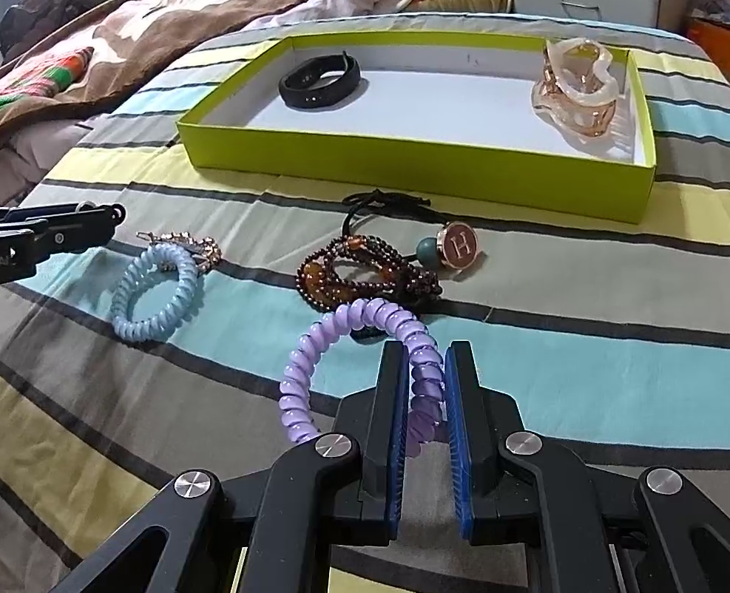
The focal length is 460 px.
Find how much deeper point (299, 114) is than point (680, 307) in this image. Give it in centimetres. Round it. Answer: 14
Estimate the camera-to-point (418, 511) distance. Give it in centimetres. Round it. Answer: 13
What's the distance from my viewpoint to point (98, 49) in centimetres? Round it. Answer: 79
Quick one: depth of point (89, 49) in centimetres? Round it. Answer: 76
